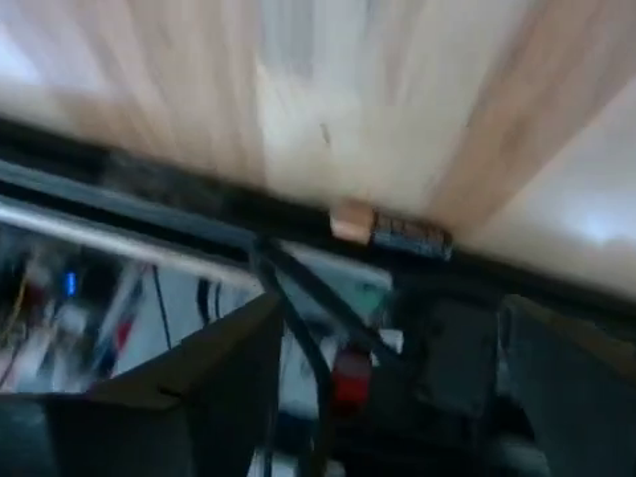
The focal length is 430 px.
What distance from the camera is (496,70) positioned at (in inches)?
4.12

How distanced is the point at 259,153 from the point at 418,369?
112 millimetres

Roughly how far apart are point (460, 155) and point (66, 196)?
19.4cm

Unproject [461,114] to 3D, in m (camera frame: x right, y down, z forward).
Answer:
(0.042, -0.036, 0.121)

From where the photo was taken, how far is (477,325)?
181 millimetres

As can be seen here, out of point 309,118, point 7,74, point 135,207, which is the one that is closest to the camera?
point 309,118

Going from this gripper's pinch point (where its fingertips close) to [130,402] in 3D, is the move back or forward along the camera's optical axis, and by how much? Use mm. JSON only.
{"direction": "back", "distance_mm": 50}

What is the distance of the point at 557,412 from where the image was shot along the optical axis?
0.077 metres

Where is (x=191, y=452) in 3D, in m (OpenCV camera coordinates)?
(-0.017, 0.029, 0.060)

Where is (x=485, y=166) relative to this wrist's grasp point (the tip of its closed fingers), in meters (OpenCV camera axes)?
(0.036, -0.044, 0.031)

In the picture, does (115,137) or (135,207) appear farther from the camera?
(135,207)

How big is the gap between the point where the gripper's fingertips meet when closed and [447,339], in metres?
0.082

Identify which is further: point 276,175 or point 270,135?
point 276,175

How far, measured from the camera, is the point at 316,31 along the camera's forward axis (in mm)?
111

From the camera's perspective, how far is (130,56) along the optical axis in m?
0.142

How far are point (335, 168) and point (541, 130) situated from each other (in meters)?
0.075

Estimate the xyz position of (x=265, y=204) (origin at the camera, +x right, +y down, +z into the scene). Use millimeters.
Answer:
(-23, -15, 200)

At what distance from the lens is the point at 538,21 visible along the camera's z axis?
9.0cm

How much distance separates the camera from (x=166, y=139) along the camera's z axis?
0.599 ft

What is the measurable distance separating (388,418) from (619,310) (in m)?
0.116

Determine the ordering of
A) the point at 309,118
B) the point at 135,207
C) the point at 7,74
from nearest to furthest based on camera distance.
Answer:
the point at 309,118 < the point at 7,74 < the point at 135,207

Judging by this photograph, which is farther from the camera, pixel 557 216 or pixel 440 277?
pixel 440 277

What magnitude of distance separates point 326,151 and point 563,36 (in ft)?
0.279

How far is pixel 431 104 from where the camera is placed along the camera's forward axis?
0.121 metres

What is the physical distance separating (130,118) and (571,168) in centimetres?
16.2

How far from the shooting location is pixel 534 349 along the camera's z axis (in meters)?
0.085

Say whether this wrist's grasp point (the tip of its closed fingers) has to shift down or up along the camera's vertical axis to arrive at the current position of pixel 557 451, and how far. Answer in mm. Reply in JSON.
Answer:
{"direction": "down", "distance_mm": 20}
